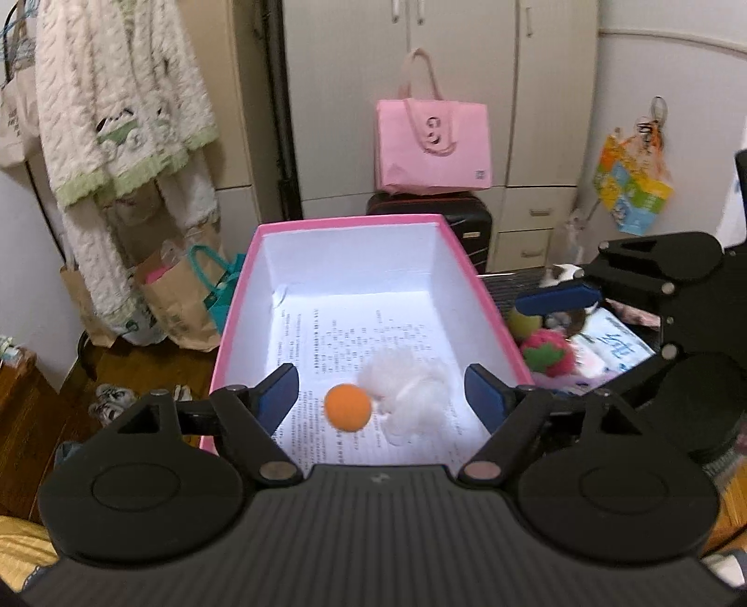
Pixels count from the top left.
If the centre marker had to be moved to sit on the tissue pack, should the marker go right or left?
right
The orange foam ball is not as close as the tissue pack to which side edge of the photo, left or right?
right
